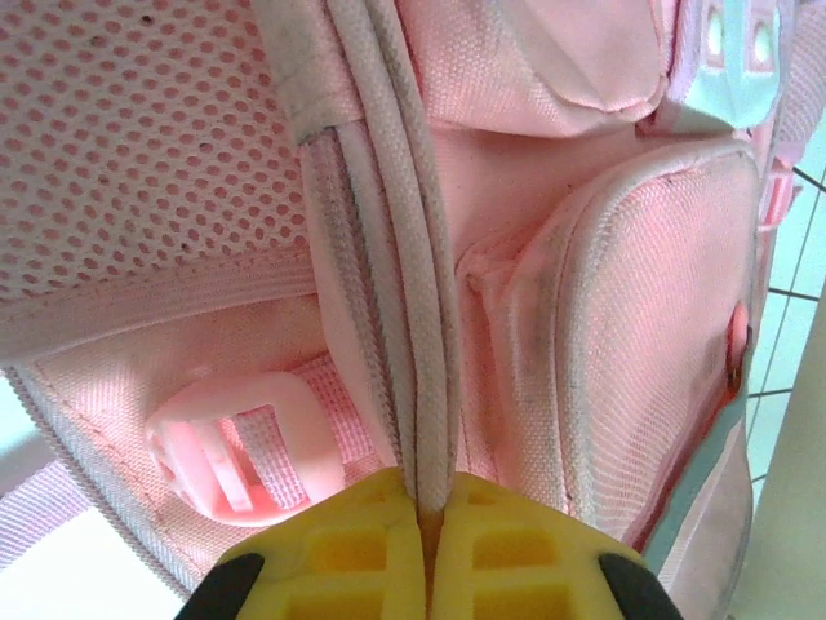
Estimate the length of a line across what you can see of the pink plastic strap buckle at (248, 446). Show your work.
Actual size ≈ 3.5 cm
Opposite edges: (171, 485), (323, 409)
Apparent size = √((323 - 171)² + (485 - 409)²) = 170 px
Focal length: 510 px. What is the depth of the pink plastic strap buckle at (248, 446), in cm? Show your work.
Depth = focal length × actual size / apparent size = 510 × 3.5 / 170 = 10.5 cm
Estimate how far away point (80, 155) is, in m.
0.089
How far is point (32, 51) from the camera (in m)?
0.083
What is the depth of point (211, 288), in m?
0.101
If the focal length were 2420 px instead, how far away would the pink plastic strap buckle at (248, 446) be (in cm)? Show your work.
Depth = focal length × actual size / apparent size = 2420 × 3.5 / 170 = 49.8 cm
